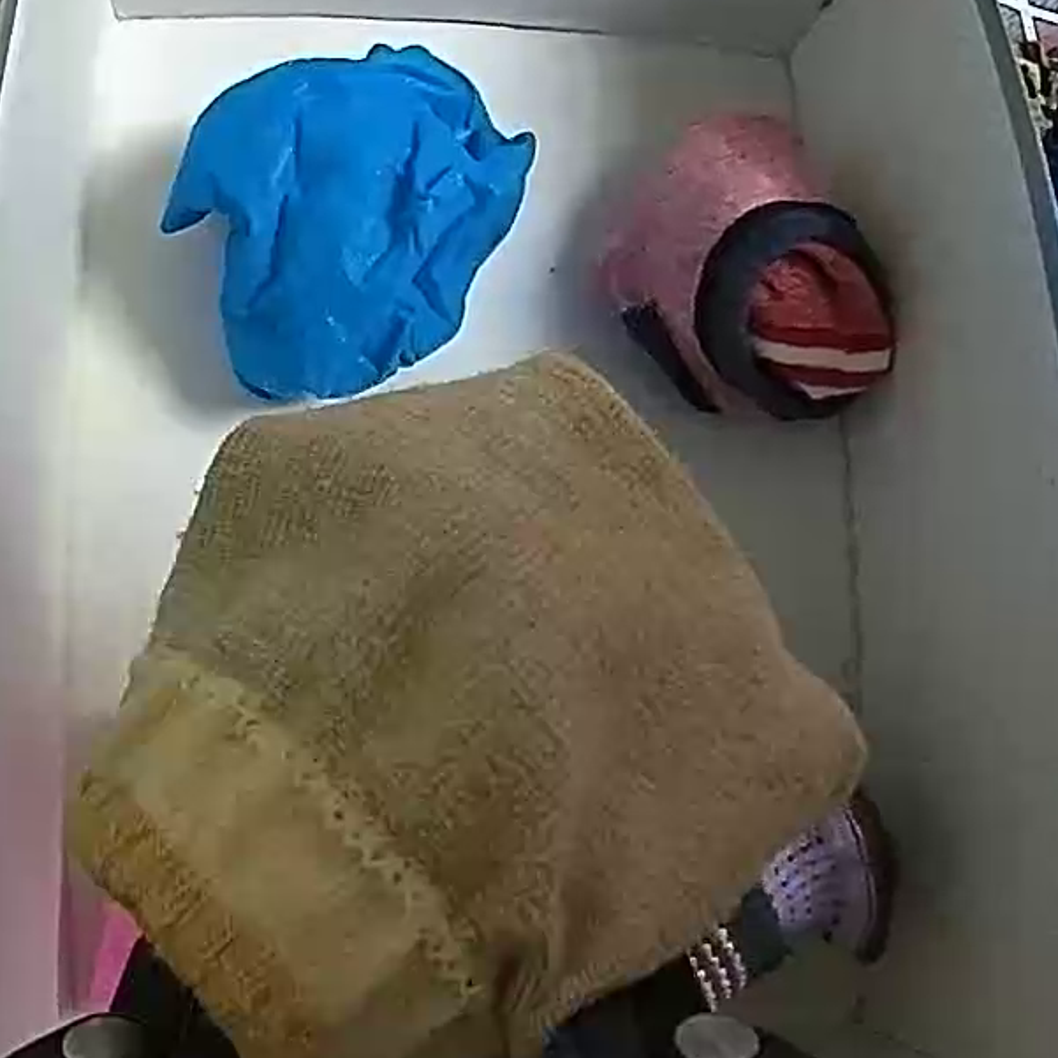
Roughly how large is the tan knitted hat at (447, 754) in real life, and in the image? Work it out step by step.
Actual size ≈ 6.0 cm
Opposite edges: (211, 464), (630, 979)
Size in pixels = √((630 - 211)² + (979 - 464)²) = 664 px
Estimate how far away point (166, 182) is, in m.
0.26
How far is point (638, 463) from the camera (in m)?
0.10
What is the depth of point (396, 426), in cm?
9.9
